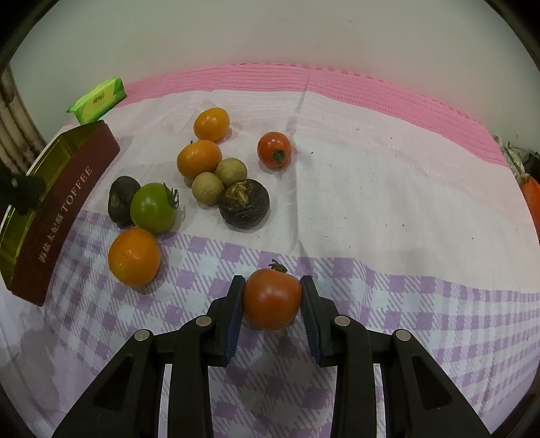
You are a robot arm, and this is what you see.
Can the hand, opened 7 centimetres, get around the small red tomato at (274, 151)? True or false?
true

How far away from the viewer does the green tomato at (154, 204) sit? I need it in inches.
5.0 inches.

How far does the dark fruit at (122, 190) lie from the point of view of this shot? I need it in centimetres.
13.8 centimetres.

